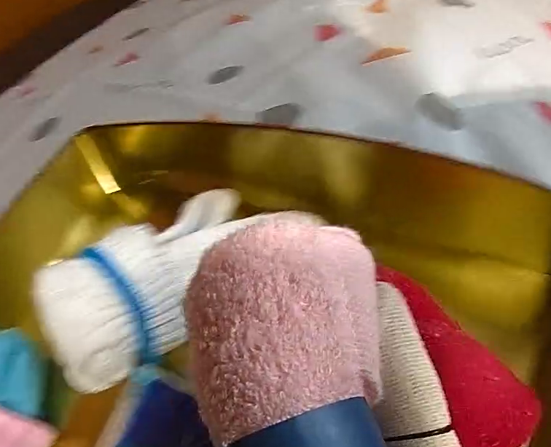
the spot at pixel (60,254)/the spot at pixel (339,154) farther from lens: The spot at pixel (60,254).
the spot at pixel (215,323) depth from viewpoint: 101 millimetres.
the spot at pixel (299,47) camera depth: 354 millimetres.
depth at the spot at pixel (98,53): 488 millimetres.
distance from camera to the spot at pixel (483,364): 113 millimetres.
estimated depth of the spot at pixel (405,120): 259 millimetres.
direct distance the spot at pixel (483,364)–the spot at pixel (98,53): 529 millimetres.
